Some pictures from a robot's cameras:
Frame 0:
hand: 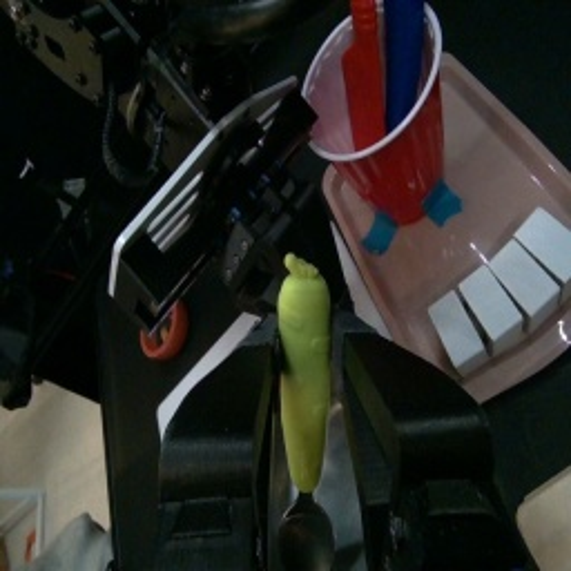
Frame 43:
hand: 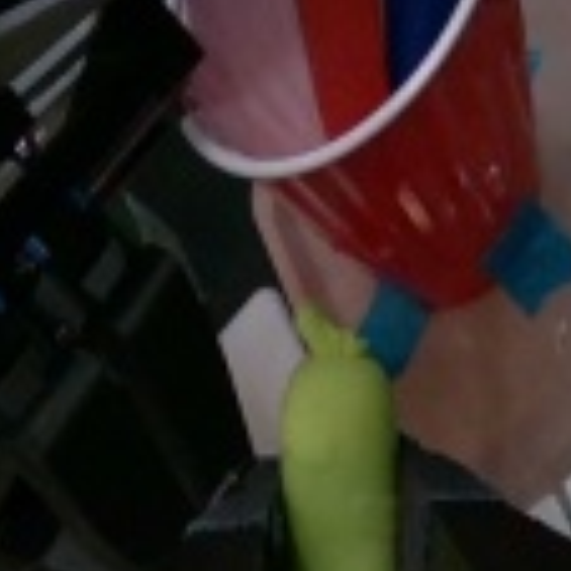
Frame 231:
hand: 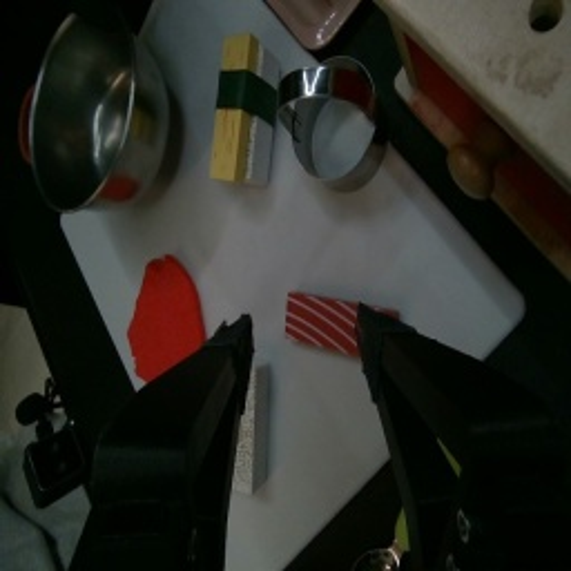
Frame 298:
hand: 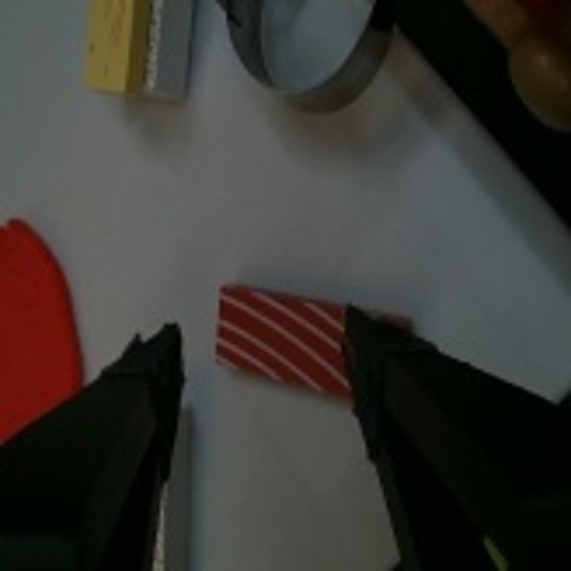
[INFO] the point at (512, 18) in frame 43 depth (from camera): 21.9cm
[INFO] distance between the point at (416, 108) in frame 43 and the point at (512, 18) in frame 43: 4.1cm
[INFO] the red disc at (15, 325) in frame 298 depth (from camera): 26.9cm
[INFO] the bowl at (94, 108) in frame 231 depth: 33.6cm
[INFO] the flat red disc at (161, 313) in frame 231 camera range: 30.9cm
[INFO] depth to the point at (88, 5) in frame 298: 25.9cm
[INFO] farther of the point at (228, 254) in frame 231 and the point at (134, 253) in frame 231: The point at (134, 253) in frame 231
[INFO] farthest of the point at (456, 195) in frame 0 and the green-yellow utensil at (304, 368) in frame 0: The point at (456, 195) in frame 0
